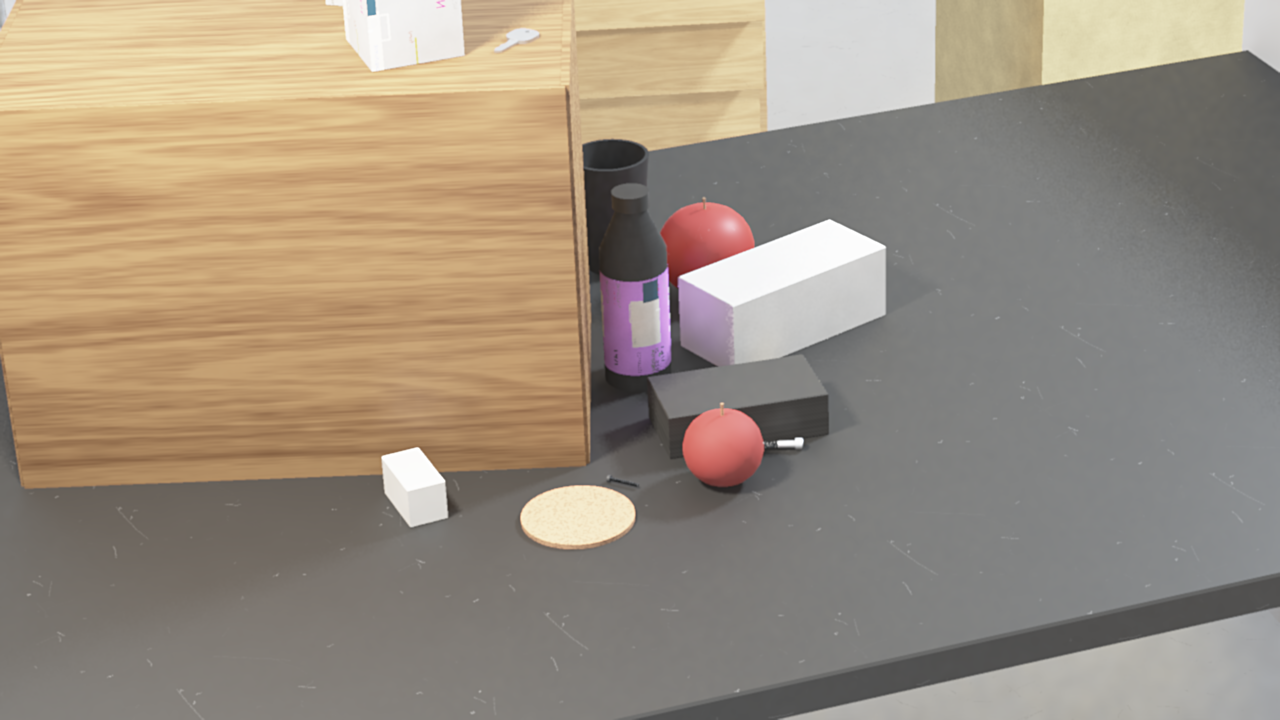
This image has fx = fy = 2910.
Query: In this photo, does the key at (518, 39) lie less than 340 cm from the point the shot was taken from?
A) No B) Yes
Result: B
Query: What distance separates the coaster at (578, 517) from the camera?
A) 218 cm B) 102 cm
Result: A
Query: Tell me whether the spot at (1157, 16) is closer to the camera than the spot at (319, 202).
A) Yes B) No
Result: B
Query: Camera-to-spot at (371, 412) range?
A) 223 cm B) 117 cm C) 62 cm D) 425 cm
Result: A
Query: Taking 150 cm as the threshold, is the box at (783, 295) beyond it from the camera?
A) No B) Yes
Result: B
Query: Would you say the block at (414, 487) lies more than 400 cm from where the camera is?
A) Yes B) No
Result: B
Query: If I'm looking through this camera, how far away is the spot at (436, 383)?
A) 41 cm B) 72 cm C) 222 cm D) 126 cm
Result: C
